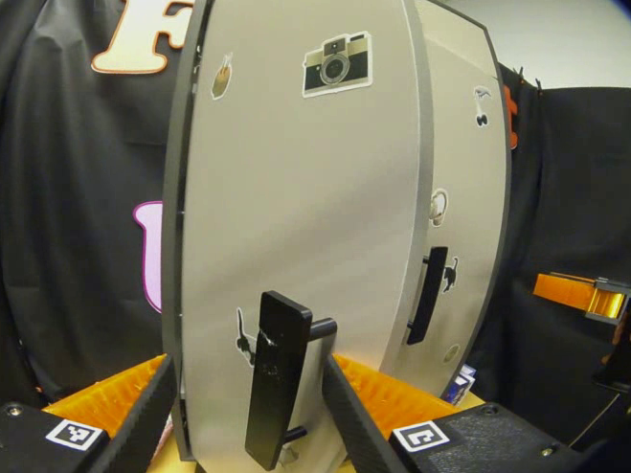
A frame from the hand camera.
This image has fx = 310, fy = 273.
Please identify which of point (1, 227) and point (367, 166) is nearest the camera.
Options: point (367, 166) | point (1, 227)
point (367, 166)
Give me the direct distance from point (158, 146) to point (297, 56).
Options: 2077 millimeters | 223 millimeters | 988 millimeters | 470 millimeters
470 millimeters
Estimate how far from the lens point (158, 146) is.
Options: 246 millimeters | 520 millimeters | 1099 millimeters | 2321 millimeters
520 millimeters
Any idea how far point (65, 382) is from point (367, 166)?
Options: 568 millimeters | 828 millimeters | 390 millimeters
828 millimeters
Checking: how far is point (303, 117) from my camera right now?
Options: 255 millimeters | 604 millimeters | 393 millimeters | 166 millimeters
166 millimeters
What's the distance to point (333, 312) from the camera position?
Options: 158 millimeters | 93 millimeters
158 millimeters
